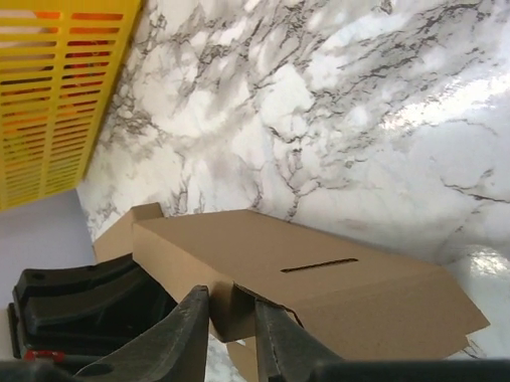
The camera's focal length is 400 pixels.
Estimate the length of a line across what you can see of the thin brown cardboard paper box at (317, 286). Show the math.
Real span: about 18.0 cm
Edge pixels: (137, 262), (478, 309)
Apparent span = sqrt((478 - 137)^2 + (309 - 262)^2) = 344 px
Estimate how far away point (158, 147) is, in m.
0.369
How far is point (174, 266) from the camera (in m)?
0.194
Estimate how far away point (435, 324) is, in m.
0.152
